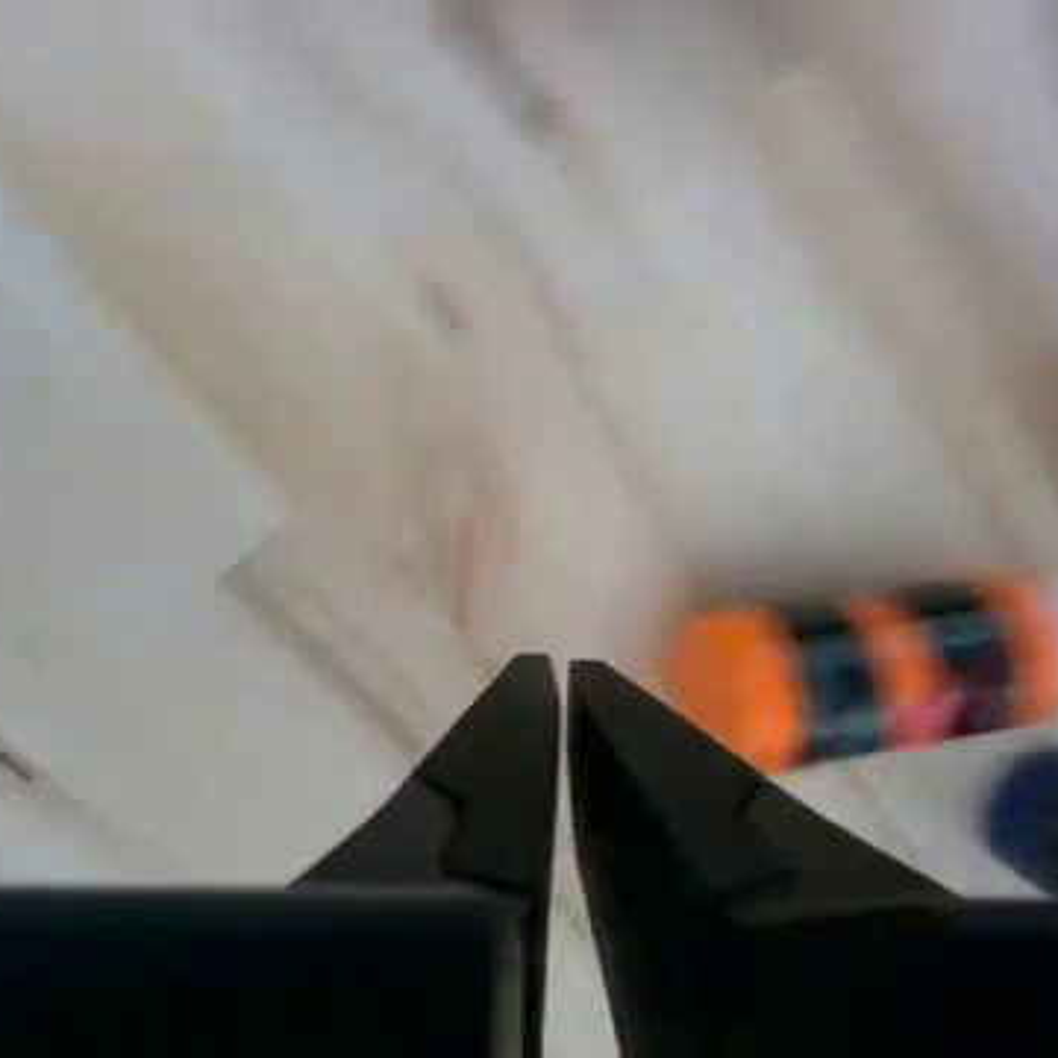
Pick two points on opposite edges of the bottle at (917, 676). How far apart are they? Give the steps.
True span ≈ 3.3 cm
Opposite edges: (909, 590), (925, 745)
Apparent span = sqrt((925 - 909)^2 + (745 - 590)^2) = 156 px
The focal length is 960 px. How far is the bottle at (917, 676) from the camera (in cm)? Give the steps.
Distance = focal length * true span / apparent span = 960 * 3.3 / 156 = 20.3 cm
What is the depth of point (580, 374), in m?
0.190
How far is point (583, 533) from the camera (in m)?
0.197
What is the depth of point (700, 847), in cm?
6.4
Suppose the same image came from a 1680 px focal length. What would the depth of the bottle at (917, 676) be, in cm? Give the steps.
Distance = focal length * true span / apparent span = 1680 * 3.3 / 156 = 35.5 cm
